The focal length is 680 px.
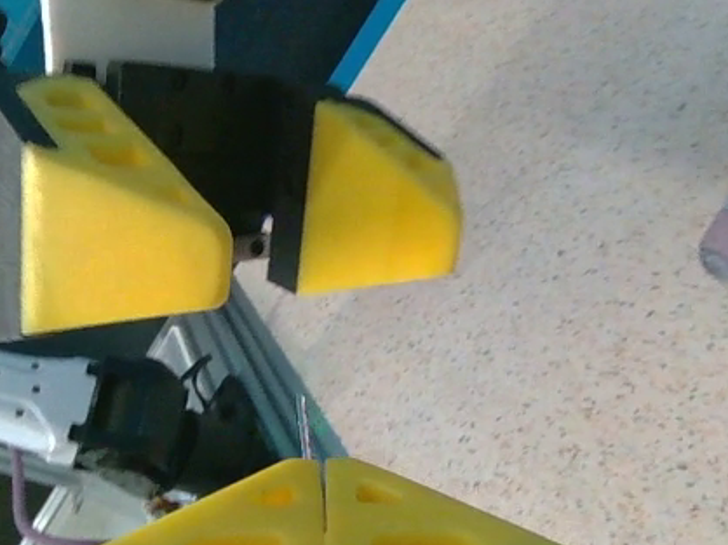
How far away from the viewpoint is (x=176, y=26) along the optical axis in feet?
0.594

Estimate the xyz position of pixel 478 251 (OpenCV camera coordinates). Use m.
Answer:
(0.077, -0.015, 0.468)

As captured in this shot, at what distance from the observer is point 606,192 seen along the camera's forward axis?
407 mm

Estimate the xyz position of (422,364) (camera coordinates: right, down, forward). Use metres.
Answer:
(0.039, 0.061, 0.465)

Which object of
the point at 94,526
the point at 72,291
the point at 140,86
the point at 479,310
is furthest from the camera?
the point at 94,526

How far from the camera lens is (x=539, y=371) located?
0.391 m

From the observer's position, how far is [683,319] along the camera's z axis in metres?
0.340

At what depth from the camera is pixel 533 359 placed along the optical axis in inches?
15.62

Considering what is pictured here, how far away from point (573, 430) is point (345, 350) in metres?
0.215

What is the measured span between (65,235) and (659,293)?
1.036ft

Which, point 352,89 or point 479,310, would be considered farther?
point 352,89

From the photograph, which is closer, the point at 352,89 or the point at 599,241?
the point at 599,241

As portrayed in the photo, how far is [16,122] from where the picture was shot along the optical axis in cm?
11.6

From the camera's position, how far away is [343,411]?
0.507 meters

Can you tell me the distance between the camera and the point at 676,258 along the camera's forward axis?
0.356m

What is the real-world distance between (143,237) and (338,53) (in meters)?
0.724

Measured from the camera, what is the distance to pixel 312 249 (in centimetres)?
19.5

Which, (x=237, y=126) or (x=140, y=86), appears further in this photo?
(x=237, y=126)

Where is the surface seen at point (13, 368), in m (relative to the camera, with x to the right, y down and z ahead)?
(-0.235, 0.064, 0.443)

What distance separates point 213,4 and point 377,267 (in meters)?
0.086

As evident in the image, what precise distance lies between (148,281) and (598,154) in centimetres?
36.4

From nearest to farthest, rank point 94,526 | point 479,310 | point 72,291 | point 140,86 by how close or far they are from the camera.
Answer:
point 72,291 < point 140,86 < point 479,310 < point 94,526

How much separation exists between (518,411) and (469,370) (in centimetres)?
4.9
